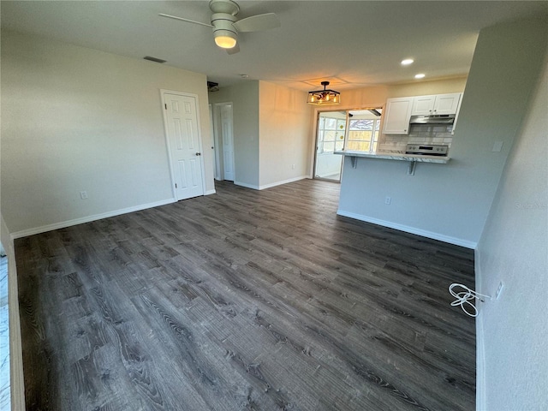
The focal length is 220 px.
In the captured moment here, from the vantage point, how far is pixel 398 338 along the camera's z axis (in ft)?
5.15

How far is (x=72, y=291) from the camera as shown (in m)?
1.97

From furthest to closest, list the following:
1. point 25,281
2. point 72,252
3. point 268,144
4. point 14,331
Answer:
point 268,144
point 72,252
point 25,281
point 14,331

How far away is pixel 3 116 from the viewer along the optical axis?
8.61ft

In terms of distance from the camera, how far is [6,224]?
2.76m

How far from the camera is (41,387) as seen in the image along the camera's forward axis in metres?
1.23

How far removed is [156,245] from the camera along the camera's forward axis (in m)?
2.79

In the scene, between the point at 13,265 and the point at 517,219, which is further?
the point at 13,265

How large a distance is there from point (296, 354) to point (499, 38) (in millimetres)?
3604

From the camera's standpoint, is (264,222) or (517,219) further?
(264,222)

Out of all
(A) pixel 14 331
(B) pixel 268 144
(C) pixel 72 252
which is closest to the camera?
(A) pixel 14 331

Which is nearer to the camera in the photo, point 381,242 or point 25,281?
point 25,281

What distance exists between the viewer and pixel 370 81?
4648mm

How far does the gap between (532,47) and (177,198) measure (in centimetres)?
532

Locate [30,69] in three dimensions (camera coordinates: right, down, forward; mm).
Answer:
(-3022, -1684, 2703)

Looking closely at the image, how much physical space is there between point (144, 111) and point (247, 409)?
427 centimetres

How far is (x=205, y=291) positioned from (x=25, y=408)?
1.13 metres

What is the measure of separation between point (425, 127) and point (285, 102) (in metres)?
3.27

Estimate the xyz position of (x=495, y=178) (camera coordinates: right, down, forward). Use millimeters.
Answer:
(2552, -311, 2512)

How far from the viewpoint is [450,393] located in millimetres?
1239

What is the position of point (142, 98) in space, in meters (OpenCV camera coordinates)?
(-2.21, -1.80, 3.67)

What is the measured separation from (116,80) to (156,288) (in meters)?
3.29

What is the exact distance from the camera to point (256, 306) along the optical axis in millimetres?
1835
